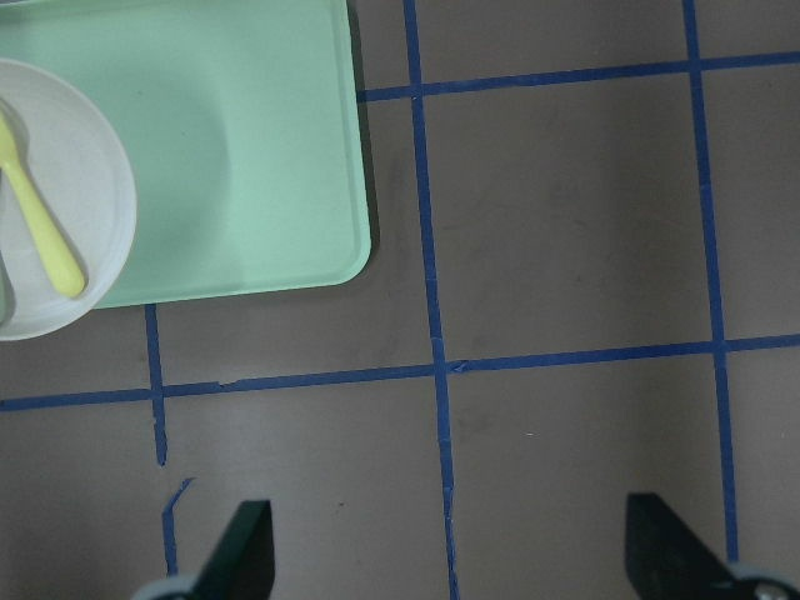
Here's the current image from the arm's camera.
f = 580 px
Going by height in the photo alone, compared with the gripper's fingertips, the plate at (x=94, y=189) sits higher.
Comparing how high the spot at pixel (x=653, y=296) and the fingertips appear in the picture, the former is higher.
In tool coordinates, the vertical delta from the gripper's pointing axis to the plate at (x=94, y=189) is 12 centimetres up.
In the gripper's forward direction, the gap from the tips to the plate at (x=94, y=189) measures 33 centimetres.
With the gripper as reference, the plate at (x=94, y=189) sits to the left.
